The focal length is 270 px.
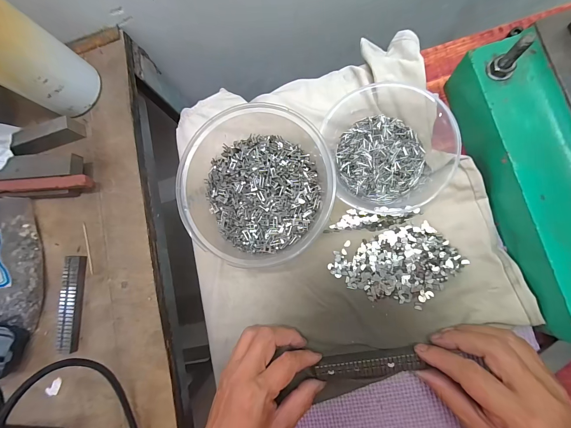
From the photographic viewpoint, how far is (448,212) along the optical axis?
0.862 ft

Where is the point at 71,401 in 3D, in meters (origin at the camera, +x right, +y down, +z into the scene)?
(-0.222, 0.194, 0.275)

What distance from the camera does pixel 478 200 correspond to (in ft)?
0.843

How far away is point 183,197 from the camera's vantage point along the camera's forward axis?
241mm

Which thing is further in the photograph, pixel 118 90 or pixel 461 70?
pixel 118 90

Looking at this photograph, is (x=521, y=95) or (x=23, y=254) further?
(x=23, y=254)

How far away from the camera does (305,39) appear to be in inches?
16.63

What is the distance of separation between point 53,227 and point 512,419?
0.459 m

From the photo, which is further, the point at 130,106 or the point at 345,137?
the point at 130,106

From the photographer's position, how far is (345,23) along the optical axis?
400mm

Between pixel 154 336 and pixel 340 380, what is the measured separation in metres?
0.189

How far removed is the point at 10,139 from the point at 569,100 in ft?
1.758

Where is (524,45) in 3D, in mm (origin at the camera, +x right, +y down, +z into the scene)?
(177, -125, 197)

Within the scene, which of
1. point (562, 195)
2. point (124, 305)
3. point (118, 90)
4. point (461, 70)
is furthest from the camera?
point (118, 90)

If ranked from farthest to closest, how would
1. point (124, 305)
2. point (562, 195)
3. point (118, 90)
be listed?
1. point (118, 90)
2. point (124, 305)
3. point (562, 195)

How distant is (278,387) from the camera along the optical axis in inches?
8.55

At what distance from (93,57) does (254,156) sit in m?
0.253

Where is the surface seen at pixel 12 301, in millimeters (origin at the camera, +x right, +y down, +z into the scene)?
(-279, 89, 271)

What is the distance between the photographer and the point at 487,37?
0.289 metres

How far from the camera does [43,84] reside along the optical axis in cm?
26.2

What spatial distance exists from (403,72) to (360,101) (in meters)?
0.048

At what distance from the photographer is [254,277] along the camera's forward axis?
0.286 meters

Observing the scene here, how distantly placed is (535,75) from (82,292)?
1.561 ft
